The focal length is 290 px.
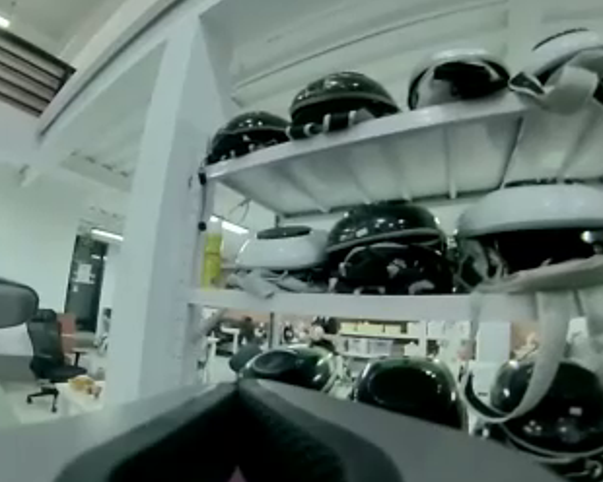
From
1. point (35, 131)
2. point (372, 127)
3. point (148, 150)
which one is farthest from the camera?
point (35, 131)

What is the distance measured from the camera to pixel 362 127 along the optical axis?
70.7cm

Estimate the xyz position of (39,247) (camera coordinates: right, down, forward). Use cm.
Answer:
(-352.8, 11.7, 301.8)

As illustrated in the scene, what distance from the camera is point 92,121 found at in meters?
1.734

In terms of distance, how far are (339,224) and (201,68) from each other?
0.882 metres

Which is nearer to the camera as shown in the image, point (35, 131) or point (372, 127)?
point (372, 127)

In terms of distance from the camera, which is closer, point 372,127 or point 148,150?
point 372,127

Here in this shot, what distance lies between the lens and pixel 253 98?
79.36 inches

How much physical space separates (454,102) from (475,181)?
47.8cm

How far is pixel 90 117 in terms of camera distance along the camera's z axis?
1686 mm

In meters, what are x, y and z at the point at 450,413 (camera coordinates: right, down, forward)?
(0.363, 0.400, 0.627)

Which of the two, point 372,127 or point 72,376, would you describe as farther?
point 72,376

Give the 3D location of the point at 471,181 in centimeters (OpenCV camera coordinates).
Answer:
(61.1, -20.4, 100.1)

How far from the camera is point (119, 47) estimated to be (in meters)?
1.416

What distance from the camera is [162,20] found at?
4.134 ft

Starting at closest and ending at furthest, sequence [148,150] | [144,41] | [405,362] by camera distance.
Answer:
[405,362], [148,150], [144,41]

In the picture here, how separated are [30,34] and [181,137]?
6.112m

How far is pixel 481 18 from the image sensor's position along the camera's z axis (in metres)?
1.294

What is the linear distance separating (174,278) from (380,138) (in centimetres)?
73.1

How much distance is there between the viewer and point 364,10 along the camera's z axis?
1329 mm

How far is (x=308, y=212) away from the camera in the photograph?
4.565 ft

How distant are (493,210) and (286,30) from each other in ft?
4.909

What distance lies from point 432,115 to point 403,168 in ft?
0.970
